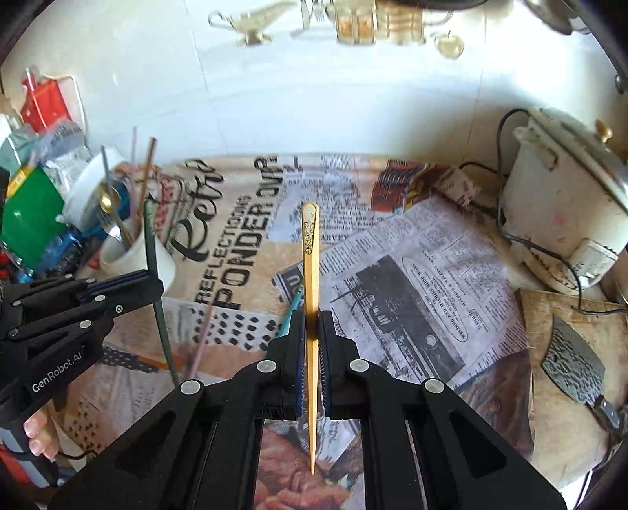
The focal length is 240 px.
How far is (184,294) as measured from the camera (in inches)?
11.85

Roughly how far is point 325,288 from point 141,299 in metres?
0.205

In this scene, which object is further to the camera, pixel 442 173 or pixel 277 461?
pixel 442 173

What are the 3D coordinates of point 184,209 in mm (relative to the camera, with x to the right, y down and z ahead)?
(-234, -96, 415)

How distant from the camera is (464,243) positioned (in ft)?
0.988

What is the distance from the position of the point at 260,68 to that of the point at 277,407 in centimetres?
39.8

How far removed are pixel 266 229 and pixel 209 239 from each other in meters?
0.094

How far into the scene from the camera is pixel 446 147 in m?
0.331

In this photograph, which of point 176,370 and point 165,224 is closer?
point 176,370

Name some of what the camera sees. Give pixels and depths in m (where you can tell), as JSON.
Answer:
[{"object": "wooden board", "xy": [549, 431]}, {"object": "green box", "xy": [28, 215]}, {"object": "white rice cooker", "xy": [558, 203]}, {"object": "cleaver", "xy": [572, 360]}, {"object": "gold chopstick", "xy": [310, 251], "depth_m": 0.104}]

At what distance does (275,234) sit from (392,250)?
0.166 meters

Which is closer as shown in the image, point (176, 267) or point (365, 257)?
point (365, 257)

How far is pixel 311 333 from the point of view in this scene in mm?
113

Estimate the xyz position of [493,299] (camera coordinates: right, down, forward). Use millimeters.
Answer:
(242, 51, 242)

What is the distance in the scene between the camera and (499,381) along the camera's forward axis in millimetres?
182

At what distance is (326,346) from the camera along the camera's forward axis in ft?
0.291

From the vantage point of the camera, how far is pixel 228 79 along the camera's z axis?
0.291 meters

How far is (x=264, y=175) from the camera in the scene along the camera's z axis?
0.427 meters
